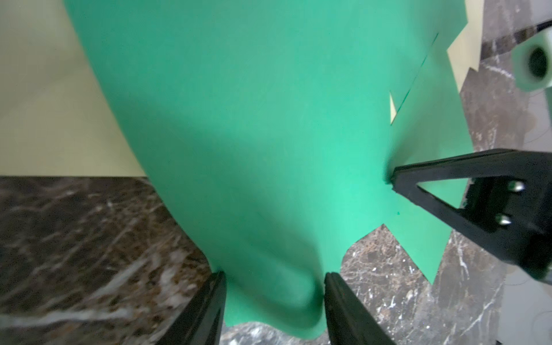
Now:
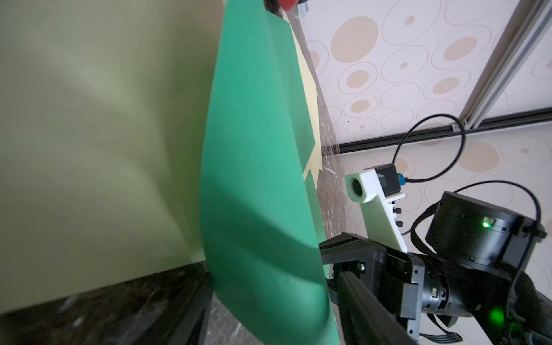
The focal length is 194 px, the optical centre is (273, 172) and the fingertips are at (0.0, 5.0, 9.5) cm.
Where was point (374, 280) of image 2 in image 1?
[542, 205]
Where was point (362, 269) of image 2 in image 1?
[517, 189]
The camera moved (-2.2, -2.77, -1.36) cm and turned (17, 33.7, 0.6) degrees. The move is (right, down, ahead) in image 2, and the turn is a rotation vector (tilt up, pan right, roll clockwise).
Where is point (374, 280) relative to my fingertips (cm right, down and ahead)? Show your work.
Match in image 1: (542, 205)
Lens distortion: small, but non-square pixels can throw off triangulation
Estimated depth ≈ 17.3 cm
Right of the camera ≈ 9.1 cm
Down from the camera ≈ 9.1 cm
Offset = (right, down, depth) - fingertips = (9.1, 9.1, 17.3) - (0.0, 5.0, 9.5) = (9.1, 4.1, 7.8) cm
Is that point where the fingertips would close? no
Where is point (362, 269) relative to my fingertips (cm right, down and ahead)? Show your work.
Match in image 1: (517, 189)
Lens distortion: small, but non-square pixels can throw off triangulation
Estimated depth ≈ 17.6 cm
Right of the camera ≈ 8.1 cm
Down from the camera ≈ 8.3 cm
Offset = (right, down, depth) - fingertips = (8.1, 8.3, 17.6) - (0.0, 5.0, 9.5) = (8.1, 3.3, 8.1) cm
Is that point where the fingertips would close? no
